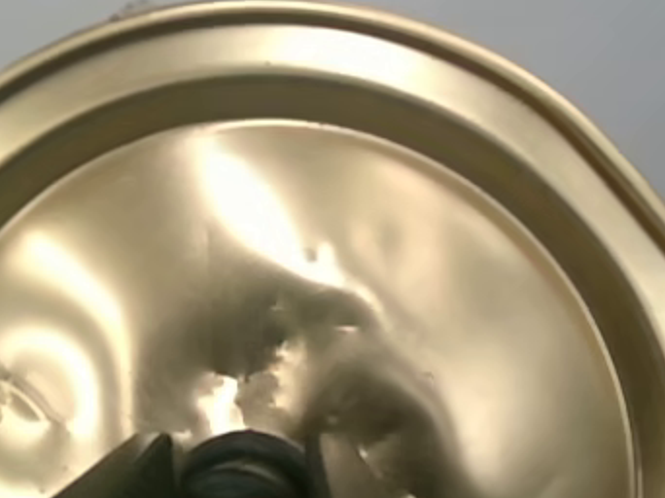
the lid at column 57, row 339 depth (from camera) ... 5.5 inches
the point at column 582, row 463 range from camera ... 5.3 inches
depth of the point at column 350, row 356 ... 5.4 inches
